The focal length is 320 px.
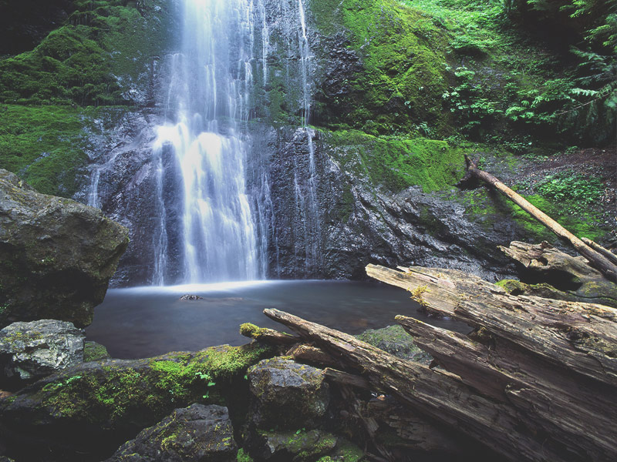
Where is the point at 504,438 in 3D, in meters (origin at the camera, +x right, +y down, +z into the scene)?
(1.27, 1.35, 2.06)

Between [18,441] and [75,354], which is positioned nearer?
[18,441]

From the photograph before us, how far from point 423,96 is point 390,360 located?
13.3m

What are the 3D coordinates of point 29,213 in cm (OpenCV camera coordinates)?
(-341, -21, 387)

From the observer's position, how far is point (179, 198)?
10.1 metres

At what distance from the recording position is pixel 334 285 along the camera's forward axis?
9594mm

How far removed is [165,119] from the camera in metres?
11.4

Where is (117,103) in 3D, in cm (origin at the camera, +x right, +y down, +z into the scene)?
(-682, -456, 1130)

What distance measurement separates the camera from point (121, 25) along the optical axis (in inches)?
494

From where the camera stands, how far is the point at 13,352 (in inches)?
107

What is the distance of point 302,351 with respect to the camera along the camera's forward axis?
2805mm

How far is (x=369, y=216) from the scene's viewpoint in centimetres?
1034

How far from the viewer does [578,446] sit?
5.92 ft

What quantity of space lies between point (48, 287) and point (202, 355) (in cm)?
236

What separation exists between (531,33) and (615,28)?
6.45 metres

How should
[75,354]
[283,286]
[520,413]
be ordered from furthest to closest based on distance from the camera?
1. [283,286]
2. [75,354]
3. [520,413]

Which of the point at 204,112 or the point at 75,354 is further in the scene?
the point at 204,112

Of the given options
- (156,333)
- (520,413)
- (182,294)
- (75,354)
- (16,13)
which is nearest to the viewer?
(520,413)

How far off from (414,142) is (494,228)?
179 inches

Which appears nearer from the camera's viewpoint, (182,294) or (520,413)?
(520,413)

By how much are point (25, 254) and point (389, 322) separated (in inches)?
219

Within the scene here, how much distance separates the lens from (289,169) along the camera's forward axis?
37.1 feet

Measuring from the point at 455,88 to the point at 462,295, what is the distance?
13.7 metres
